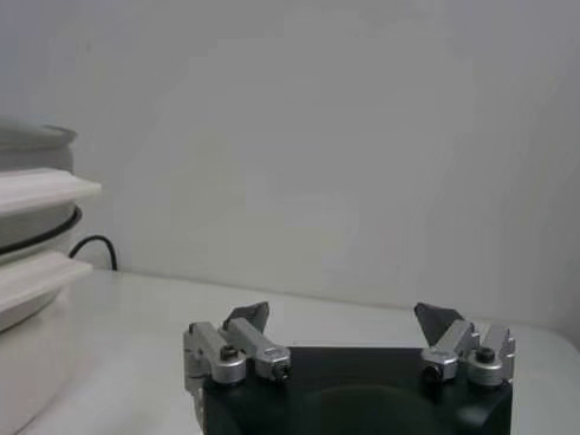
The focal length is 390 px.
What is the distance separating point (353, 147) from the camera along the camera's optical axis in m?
0.508

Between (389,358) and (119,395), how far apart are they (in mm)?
298

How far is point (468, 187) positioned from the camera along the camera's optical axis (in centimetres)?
48.9

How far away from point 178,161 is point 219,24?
19.2 cm

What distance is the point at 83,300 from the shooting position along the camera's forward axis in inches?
20.75

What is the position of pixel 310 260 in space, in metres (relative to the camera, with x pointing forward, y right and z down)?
(0.557, 0.030, 0.062)

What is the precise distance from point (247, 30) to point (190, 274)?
356 mm

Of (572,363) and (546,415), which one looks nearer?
(546,415)

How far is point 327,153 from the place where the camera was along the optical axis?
0.517m

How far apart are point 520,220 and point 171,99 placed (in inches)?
19.73

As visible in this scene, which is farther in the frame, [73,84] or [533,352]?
[73,84]

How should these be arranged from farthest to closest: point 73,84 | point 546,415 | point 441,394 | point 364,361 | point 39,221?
point 73,84, point 546,415, point 39,221, point 364,361, point 441,394

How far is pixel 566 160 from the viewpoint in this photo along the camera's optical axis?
0.457 metres

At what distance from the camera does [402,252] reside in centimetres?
52.7

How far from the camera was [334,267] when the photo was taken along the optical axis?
0.552m

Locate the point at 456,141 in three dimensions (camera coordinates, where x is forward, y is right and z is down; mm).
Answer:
(480, 215, -98)

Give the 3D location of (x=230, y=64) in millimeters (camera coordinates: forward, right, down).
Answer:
(524, -77, -203)

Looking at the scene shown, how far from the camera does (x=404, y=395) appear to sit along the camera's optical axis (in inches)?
5.14

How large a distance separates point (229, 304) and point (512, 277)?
390mm

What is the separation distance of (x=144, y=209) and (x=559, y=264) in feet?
1.942

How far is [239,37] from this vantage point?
515 millimetres

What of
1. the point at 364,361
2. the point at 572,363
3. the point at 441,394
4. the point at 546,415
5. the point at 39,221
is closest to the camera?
the point at 441,394

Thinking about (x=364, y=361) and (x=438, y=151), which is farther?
(x=438, y=151)
